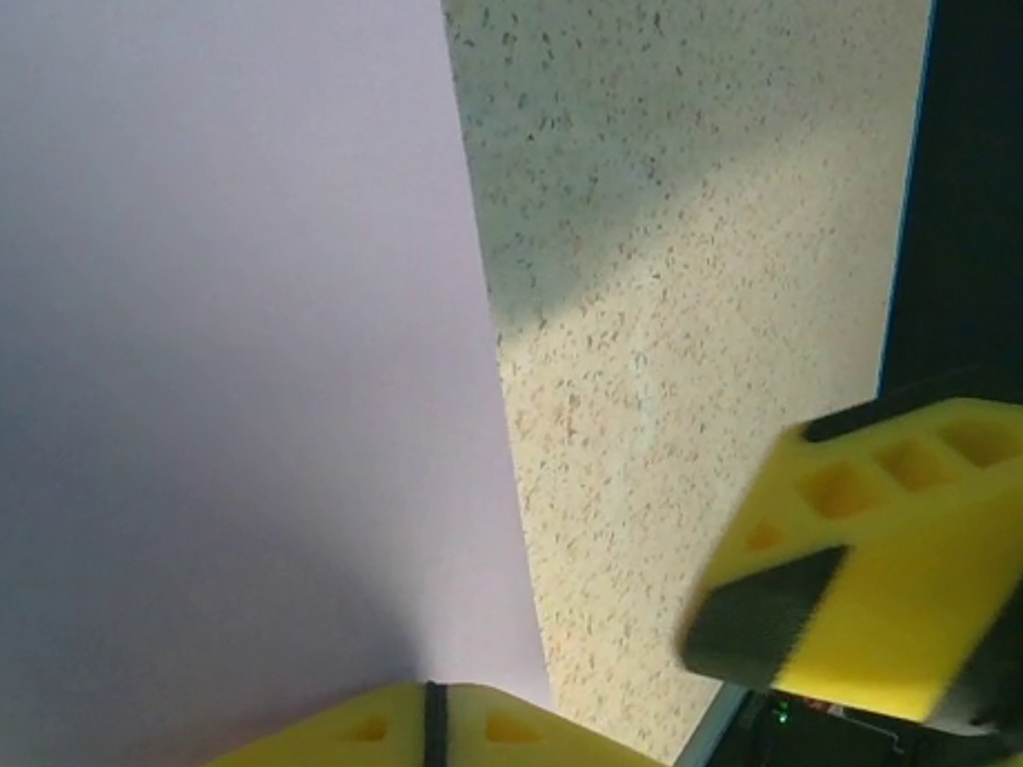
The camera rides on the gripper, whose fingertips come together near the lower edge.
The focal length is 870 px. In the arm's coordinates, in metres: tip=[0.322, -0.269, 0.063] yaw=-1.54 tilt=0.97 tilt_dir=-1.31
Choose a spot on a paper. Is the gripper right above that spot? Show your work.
Paper: pixel (136, 327)
Where the gripper would land: (203, 626)
Offset right in the image ~ -0.004 m
Offset up in the image ~ 0.040 m
Image right, in the arm's axes = (cos(yaw), sin(yaw)) = (cos(-1.54), sin(-1.54)) = (0.031, -1.000)
Image up, in the arm's axes = (-sin(yaw), cos(yaw)) = (1.000, 0.031)
Move = offset right * image right + offset up * image up = -0.004 * (0.031, -1.000) + 0.040 * (1.000, 0.031) = (0.040, 0.005) m
Target = tip + move = (0.322, -0.269) + (0.040, 0.005) = (0.362, -0.264) m
Length of the move = sqrt(0.040**2 + 0.005**2) = 0.040 m
Lined up (within 0.02 m)? 0.040 >= 0.02, so no
